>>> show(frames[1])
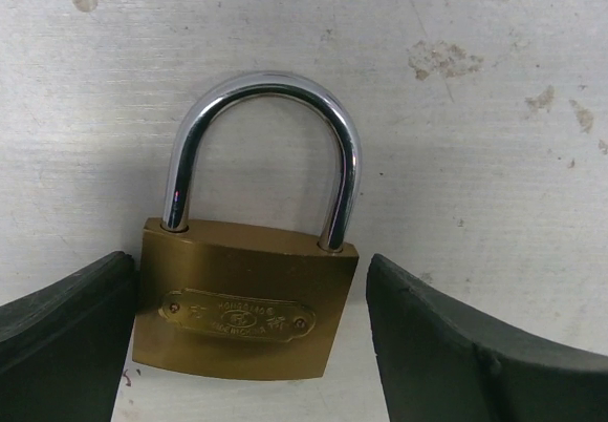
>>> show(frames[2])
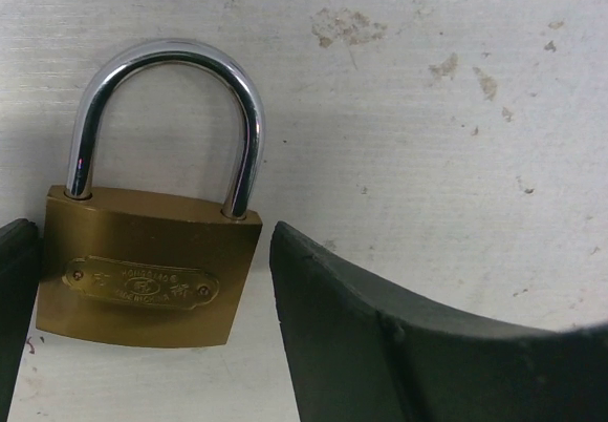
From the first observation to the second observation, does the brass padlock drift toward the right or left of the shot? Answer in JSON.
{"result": "left"}
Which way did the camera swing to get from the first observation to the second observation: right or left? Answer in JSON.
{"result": "right"}
